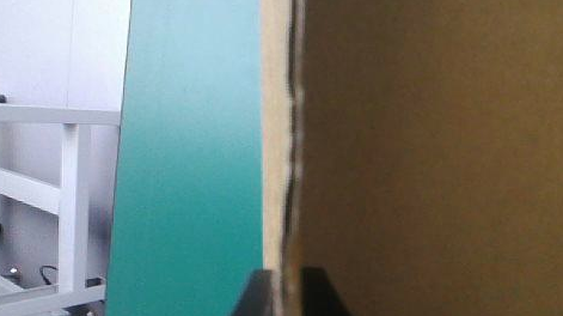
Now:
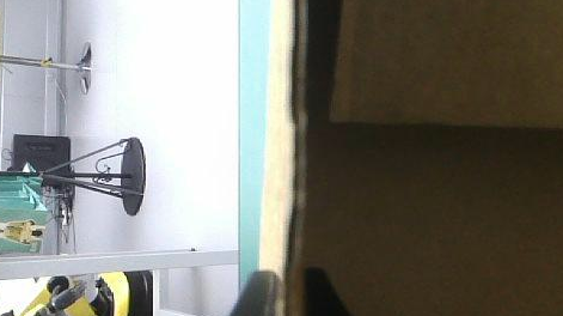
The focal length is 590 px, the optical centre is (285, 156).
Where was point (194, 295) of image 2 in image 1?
[0, 145]
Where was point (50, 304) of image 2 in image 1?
out of view
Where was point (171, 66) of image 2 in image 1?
out of view
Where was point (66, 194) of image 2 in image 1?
out of view
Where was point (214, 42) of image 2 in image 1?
out of view
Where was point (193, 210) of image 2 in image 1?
[5, 51]
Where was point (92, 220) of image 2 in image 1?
out of view
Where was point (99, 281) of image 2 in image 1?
out of view
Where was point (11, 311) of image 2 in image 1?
out of view
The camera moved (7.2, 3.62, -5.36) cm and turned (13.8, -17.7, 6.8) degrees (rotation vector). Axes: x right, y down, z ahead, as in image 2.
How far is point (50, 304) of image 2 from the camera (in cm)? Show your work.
Match in image 1: out of view, so can't triangulate
Depth by eye ≈ 281.6 cm
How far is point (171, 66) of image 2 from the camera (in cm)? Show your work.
Match in image 1: out of view, so can't triangulate
Depth by eye ≈ 277.7 cm
